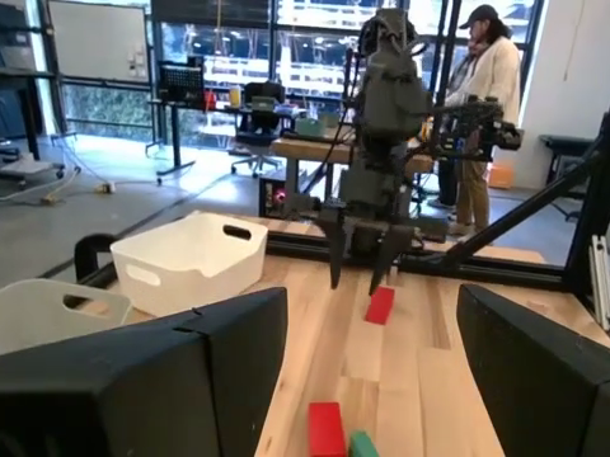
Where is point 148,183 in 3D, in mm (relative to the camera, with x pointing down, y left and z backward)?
(-423, 1466, -3983)

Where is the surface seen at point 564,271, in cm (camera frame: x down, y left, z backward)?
(7.4, -45.0, -67.8)

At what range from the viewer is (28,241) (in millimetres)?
2635

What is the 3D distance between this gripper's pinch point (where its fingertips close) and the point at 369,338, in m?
0.441

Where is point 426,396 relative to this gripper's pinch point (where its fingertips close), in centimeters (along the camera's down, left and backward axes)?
(16.0, -11.2, -32.1)

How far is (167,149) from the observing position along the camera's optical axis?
183.50 inches

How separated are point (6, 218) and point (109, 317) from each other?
10.292 feet

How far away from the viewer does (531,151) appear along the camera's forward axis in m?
4.336

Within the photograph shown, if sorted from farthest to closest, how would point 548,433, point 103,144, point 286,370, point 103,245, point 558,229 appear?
point 103,144 > point 558,229 > point 103,245 > point 286,370 > point 548,433

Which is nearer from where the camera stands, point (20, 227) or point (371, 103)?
point (371, 103)

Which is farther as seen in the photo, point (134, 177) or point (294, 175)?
point (134, 177)

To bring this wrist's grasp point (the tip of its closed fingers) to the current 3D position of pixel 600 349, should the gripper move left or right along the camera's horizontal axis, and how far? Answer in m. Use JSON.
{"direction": "right", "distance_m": 0.032}

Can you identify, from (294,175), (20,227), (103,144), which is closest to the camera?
(294,175)

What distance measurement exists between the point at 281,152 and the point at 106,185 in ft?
7.530

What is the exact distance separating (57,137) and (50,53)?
0.922 metres

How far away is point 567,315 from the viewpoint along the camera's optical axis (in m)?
0.603

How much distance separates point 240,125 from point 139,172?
1124 millimetres

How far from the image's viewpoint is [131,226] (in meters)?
2.958

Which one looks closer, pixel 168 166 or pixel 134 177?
pixel 134 177

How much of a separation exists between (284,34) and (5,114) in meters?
2.620

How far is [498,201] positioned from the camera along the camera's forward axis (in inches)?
155.68

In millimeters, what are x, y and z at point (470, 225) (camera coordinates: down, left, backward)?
(-23, -1214, -2929)

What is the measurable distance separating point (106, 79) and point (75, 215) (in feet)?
6.848

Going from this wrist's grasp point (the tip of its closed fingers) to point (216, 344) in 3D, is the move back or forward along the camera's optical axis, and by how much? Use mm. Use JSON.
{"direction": "back", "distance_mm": 42}

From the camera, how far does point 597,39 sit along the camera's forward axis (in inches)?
142.67

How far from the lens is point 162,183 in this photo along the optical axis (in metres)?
4.008

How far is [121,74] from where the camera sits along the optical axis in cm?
447.7
